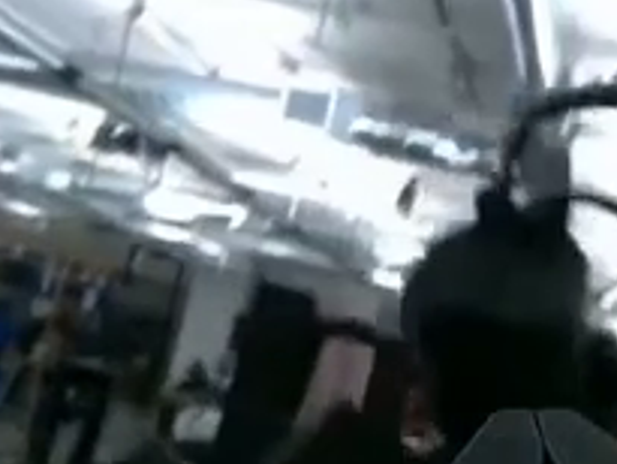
Seen from the camera, the spot at column 480, row 79 lies at a depth of 4.7 m.
Seen from the camera, the spot at column 329, row 37 lies at a depth of 4.7 m.
Seen from the camera, the spot at column 13, row 266 lies at a depth of 5.4 m.
Seen from the camera, the spot at column 260, row 76 lies at a depth of 5.3 m.
